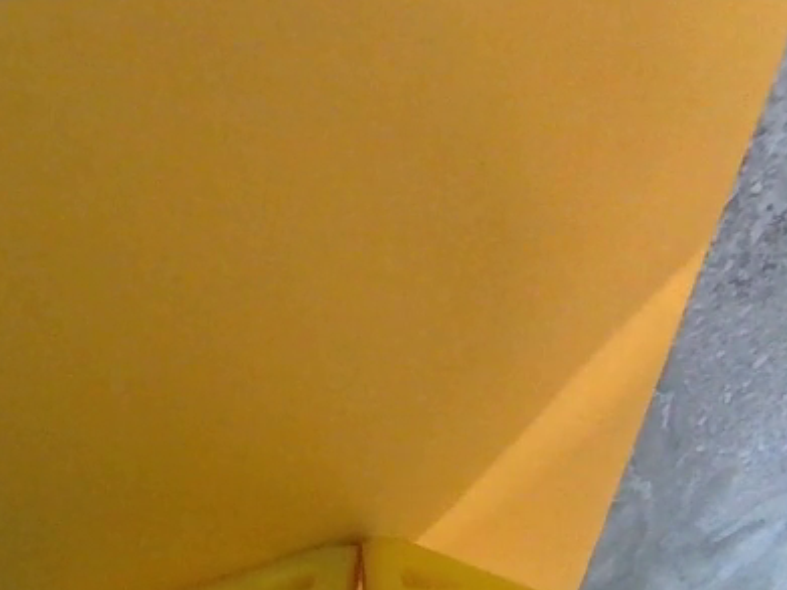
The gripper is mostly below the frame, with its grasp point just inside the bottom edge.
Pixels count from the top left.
Please estimate the fingertips' distance from the orange-yellow paper at pixel (x=99, y=303).

~0.053 m

